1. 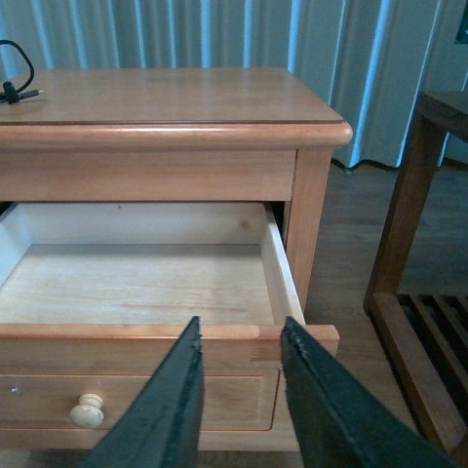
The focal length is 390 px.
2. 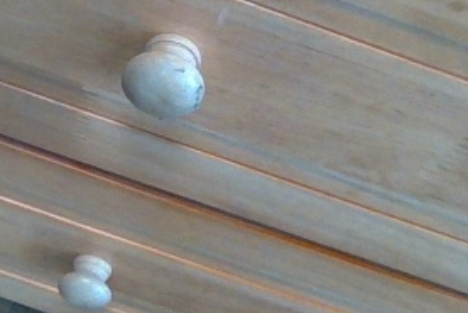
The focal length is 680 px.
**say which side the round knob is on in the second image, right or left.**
Left.

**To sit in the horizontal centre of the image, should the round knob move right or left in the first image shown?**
Right.

